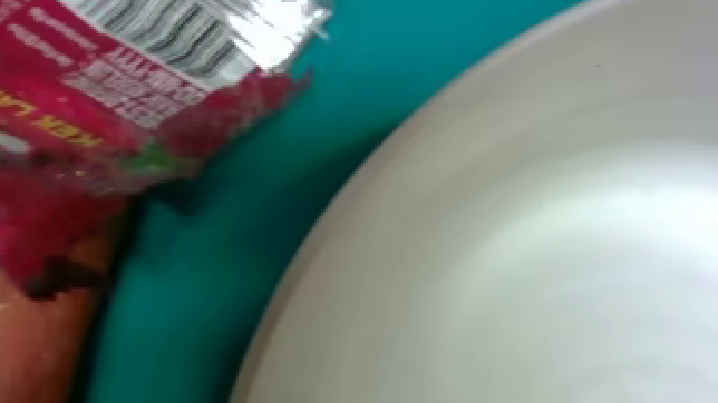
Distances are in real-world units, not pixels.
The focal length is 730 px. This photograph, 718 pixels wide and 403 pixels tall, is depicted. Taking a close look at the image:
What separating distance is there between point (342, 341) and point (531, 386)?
0.100 feet

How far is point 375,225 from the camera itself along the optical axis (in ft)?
0.291

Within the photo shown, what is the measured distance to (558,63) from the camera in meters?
0.084

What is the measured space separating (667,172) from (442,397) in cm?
4.2

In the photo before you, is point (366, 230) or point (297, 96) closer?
point (366, 230)

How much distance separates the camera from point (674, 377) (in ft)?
0.353

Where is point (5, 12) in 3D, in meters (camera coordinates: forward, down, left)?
(0.107, -0.029, 0.054)

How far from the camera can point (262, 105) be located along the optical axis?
109 millimetres

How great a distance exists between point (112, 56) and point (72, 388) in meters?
0.052

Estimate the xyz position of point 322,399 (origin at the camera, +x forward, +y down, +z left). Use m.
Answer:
(0.092, 0.026, 0.005)

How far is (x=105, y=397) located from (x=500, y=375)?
0.061 metres

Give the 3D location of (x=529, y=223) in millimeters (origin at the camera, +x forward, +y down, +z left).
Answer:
(101, 3, -22)

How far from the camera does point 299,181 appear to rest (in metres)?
0.116

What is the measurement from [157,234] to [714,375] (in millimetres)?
84

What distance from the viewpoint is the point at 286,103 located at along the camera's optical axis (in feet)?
0.379

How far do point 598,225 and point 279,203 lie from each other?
0.046m

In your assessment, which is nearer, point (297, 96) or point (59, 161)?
point (59, 161)

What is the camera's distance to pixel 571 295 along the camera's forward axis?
0.106 meters

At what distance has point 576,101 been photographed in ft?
0.291

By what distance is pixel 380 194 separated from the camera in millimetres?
86

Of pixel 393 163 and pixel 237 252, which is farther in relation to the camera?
pixel 237 252
